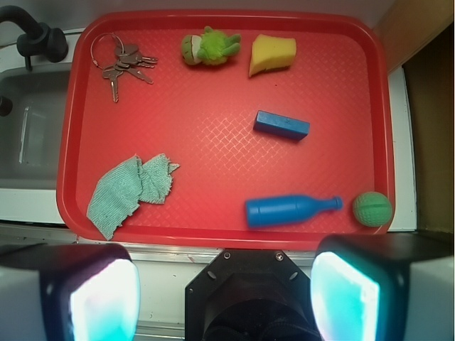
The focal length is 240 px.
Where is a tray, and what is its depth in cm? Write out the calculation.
Position in the image: (195, 116)
Opposite edges: (64, 124), (390, 133)
Apparent size = sqrt((390 - 64)**2 + (133 - 124)**2) = 326 px
True size ~ 43.0 cm
Distance from the camera = focal length * true size / apparent size = 240 * 43.0 / 326 = 31.7 cm
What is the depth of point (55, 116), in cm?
33.0
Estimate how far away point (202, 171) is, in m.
0.307
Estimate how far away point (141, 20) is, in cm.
31.6
